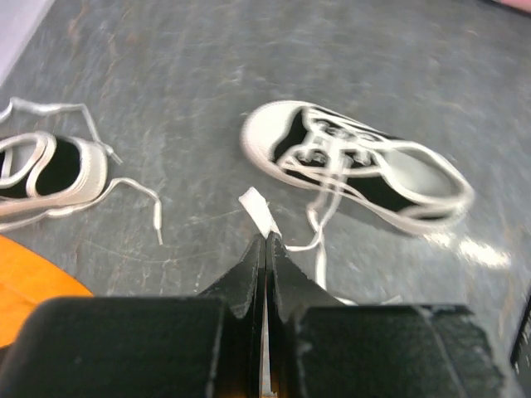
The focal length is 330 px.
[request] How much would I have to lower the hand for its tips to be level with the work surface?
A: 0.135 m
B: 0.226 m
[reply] B
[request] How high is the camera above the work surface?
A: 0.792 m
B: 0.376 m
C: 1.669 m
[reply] B
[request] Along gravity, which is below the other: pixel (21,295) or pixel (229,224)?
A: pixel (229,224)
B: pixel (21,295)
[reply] A
